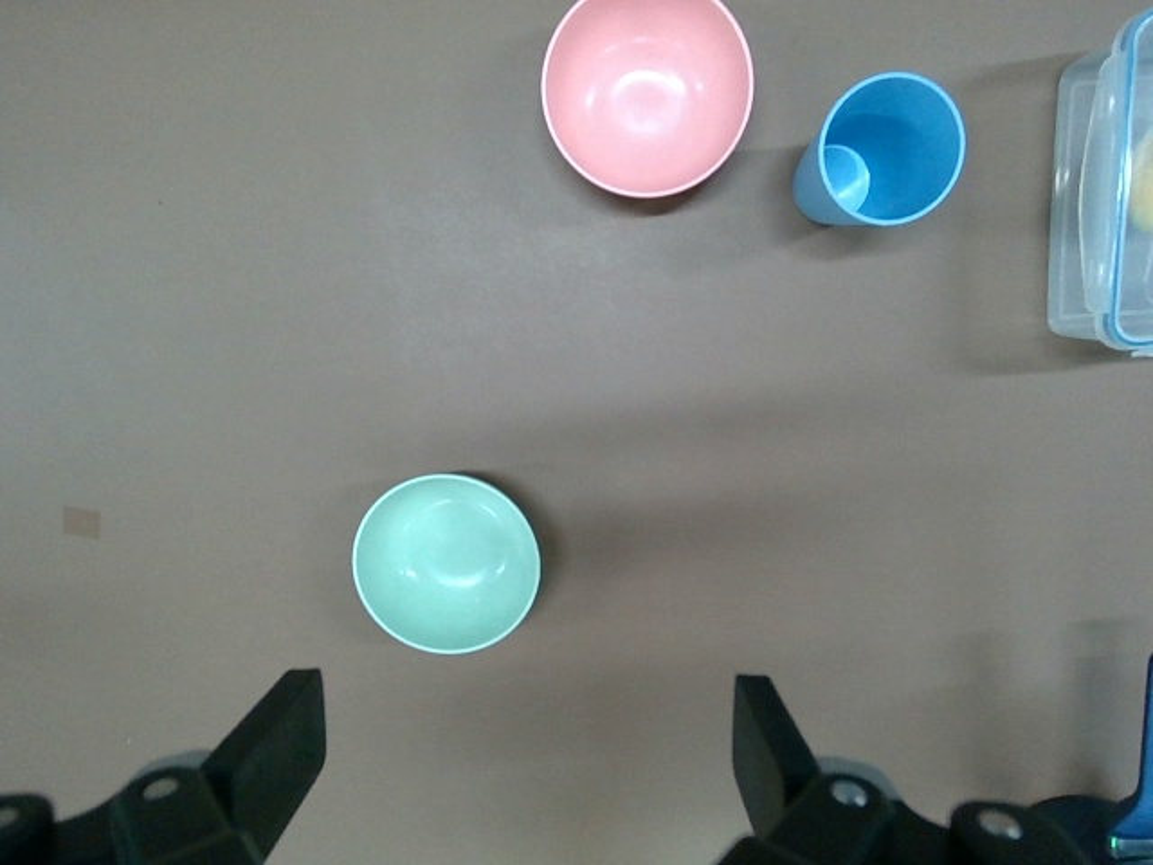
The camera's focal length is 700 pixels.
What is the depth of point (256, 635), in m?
0.57
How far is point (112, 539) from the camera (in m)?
0.56
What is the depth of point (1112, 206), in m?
0.43
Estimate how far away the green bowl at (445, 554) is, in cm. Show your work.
Real span ≈ 13.6 cm
Opposite edges: (380, 498), (511, 629)
Span in the image = √((511 - 380)² + (629 - 498)²) = 185 px
Distance = focal length · real span / span in the image = 700 · 13.6 / 185 = 51.5 cm
